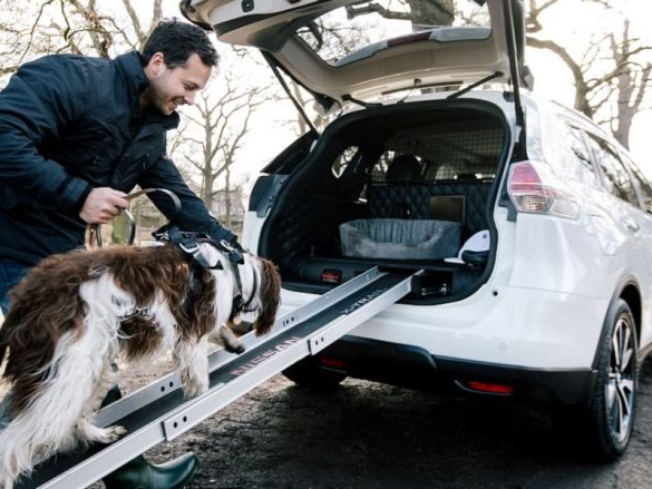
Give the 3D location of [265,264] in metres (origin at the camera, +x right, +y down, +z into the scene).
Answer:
(-0.27, 0.09, 2.54)

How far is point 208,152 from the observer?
2922 cm

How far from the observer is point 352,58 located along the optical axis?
3.72 meters

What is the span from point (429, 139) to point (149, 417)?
123 inches

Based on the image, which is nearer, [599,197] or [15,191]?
[15,191]

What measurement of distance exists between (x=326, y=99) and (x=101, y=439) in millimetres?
2830

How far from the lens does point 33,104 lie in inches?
78.4

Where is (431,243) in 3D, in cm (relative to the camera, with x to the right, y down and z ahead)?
(67, -1, 366)

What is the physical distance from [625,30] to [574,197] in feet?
47.1

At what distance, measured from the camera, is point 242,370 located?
2.36 m

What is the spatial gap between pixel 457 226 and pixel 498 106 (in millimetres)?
914

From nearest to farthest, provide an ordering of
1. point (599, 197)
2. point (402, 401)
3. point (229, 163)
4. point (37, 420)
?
point (37, 420) < point (599, 197) < point (402, 401) < point (229, 163)

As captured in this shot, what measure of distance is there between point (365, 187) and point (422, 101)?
3.60 feet

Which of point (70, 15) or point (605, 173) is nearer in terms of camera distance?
point (605, 173)

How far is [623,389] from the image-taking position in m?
3.30

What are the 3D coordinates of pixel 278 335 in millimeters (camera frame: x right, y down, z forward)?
(-233, 442, 2758)

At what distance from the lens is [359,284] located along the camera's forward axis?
10.4 ft

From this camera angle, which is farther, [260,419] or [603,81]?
[603,81]

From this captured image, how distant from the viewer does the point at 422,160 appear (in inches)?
176

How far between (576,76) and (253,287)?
46.1 feet

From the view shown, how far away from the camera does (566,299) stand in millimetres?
2651

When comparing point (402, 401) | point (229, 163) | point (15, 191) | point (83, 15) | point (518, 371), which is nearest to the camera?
point (15, 191)

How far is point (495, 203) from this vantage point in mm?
2858
